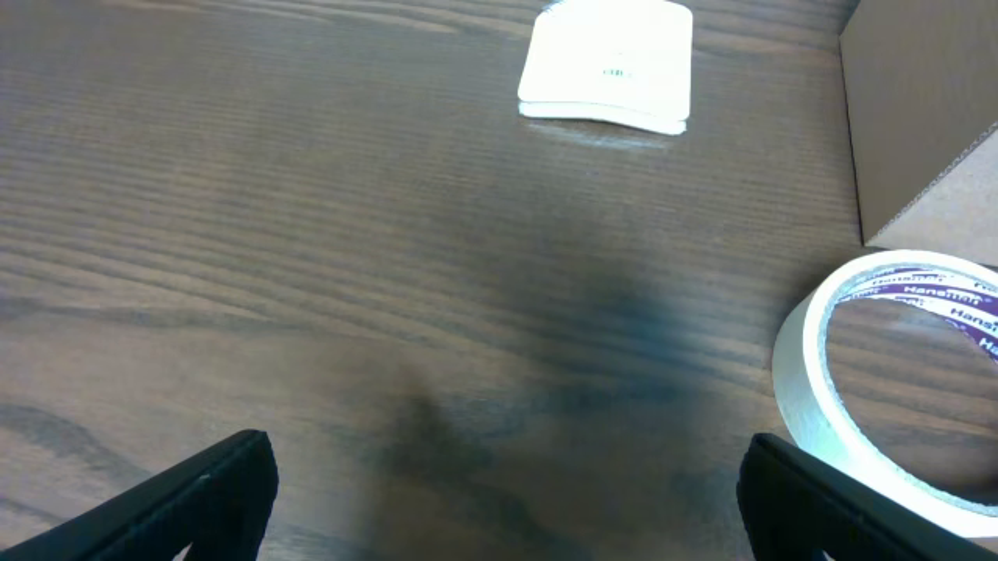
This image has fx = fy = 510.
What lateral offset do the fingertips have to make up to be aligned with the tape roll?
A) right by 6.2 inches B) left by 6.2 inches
A

